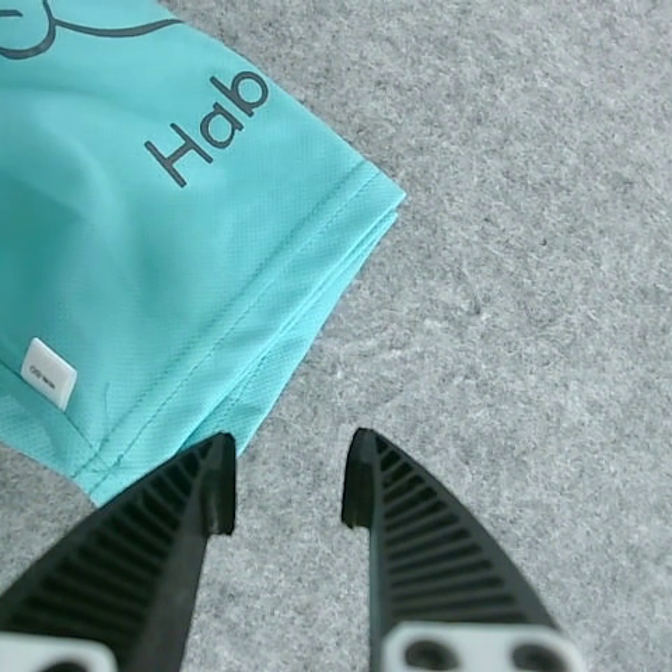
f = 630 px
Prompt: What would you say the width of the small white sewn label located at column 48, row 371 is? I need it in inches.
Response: 0.4 in

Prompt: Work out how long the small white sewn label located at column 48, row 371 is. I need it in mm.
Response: 16 mm

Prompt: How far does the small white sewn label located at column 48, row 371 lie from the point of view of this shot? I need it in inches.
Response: 7.0 in

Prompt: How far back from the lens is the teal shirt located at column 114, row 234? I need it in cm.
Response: 19.3 cm

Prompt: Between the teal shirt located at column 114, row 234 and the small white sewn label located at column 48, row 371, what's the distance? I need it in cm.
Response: 4.5 cm

